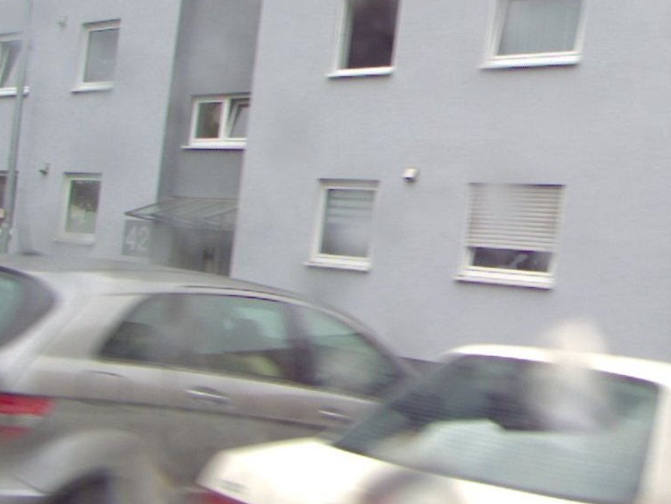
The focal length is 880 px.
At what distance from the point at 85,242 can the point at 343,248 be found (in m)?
6.30

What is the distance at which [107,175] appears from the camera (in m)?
17.3

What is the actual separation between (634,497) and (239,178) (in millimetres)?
11272

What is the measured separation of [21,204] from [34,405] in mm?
15997

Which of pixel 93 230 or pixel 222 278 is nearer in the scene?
pixel 222 278

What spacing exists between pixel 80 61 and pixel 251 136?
5.24 m

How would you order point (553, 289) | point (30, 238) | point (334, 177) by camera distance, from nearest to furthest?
1. point (553, 289)
2. point (334, 177)
3. point (30, 238)

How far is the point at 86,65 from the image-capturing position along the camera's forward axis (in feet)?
60.3

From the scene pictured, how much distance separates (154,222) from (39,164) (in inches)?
151

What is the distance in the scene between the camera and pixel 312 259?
13.6 meters

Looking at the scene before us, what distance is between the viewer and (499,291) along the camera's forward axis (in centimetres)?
1127

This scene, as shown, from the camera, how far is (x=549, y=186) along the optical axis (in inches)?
434

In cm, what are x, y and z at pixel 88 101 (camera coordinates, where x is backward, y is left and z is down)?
(-1795, 441, -261)

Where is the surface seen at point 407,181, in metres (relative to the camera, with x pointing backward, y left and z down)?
(-12.51, -1.03, -0.94)

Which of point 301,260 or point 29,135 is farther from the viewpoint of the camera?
point 29,135

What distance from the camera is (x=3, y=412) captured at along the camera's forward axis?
3648 mm

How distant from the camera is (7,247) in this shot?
1877 centimetres

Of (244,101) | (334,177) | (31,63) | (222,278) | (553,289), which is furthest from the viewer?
(31,63)

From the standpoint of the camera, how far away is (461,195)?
11896mm

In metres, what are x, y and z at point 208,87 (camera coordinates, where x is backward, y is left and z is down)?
(-16.20, 2.06, -2.66)

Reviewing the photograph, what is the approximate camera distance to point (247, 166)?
48.7ft

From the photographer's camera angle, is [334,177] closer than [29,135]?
Yes

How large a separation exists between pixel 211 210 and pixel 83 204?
13.1 feet
